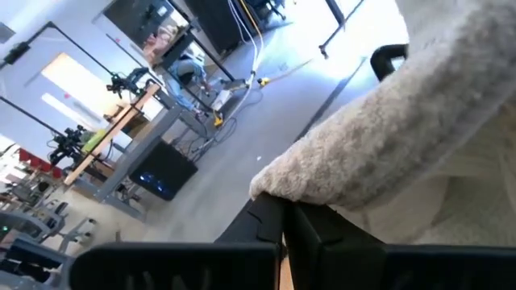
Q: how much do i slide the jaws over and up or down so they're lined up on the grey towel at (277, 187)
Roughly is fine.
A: Left by 4 mm, up by 13 mm.
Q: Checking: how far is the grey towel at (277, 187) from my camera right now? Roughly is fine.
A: About 87 mm.
